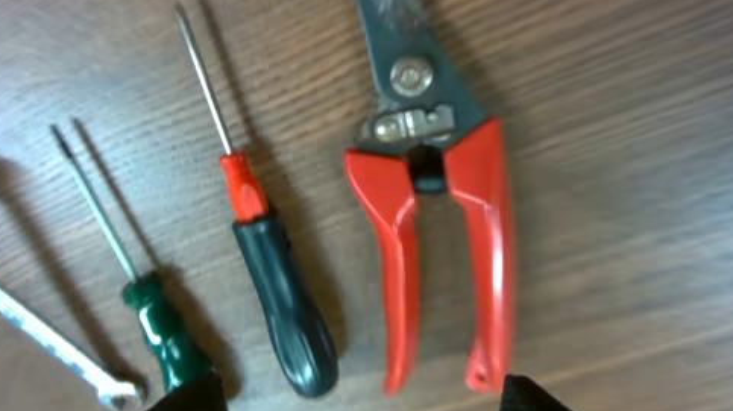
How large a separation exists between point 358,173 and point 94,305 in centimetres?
13.5

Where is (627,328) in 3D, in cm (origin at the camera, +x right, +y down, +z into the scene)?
(9.7, 4.6, 18.2)

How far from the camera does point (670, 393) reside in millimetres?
189

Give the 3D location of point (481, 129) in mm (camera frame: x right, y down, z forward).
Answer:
(35, -23, 152)

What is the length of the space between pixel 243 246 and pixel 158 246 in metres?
0.046

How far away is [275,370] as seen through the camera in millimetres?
208

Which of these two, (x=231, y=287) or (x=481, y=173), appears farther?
(x=231, y=287)

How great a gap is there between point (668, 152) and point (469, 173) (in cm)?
6.7

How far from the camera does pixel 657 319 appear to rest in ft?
0.588

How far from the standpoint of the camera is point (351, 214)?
180 millimetres

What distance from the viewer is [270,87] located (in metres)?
0.169

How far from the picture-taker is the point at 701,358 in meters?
0.182

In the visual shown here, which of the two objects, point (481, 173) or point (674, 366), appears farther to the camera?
point (674, 366)

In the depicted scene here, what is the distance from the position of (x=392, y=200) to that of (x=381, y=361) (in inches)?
3.03

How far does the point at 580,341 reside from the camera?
186 mm

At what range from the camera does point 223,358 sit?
0.209 m

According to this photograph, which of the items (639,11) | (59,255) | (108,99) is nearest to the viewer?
(639,11)

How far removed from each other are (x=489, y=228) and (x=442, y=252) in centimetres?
3.1

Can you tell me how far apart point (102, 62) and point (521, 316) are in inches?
7.01

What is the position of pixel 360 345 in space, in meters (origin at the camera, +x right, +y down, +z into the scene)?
(-0.003, 0.057, 0.198)

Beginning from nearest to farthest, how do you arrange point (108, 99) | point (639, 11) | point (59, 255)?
point (639, 11), point (108, 99), point (59, 255)

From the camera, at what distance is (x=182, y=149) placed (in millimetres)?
180

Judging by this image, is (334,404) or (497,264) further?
(334,404)
